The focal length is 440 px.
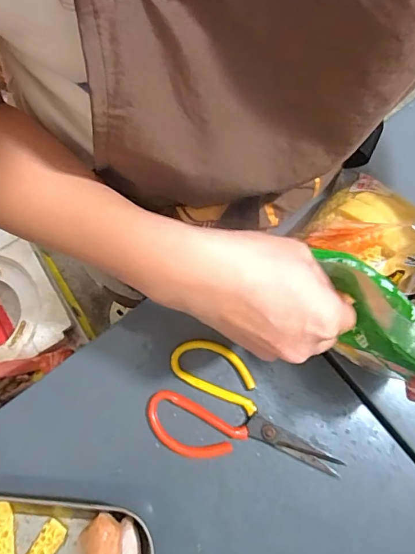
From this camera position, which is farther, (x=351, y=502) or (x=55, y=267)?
(x=55, y=267)

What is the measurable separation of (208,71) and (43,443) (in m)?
0.362

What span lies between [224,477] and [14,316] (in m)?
0.785

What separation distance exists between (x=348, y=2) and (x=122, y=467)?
1.320ft

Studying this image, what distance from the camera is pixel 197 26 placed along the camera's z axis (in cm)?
19.6

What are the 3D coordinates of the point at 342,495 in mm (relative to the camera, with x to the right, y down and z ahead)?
(116, 191, 418)

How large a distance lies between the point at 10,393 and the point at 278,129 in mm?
854

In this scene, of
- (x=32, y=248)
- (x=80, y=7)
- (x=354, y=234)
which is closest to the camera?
(x=80, y=7)

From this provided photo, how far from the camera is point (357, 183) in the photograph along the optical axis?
17.76 inches

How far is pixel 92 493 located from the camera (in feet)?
1.343

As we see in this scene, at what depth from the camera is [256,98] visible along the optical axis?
23.3 cm

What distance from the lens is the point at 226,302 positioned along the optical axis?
0.256m

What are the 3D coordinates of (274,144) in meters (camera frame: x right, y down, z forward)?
(0.040, -0.081, 0.267)

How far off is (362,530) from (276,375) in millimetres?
144

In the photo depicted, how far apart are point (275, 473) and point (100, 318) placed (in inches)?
35.22

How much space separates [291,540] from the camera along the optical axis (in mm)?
408

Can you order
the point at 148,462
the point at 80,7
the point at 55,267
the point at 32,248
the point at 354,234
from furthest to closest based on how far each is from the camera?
the point at 55,267 > the point at 32,248 > the point at 148,462 > the point at 354,234 > the point at 80,7

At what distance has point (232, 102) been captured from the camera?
233 mm

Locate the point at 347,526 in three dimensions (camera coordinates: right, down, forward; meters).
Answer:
(0.119, 0.215, 0.413)

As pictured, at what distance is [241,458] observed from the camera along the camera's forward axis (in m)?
0.424

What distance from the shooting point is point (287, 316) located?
25.2 cm

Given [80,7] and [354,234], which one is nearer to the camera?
[80,7]

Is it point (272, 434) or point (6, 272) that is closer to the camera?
point (272, 434)
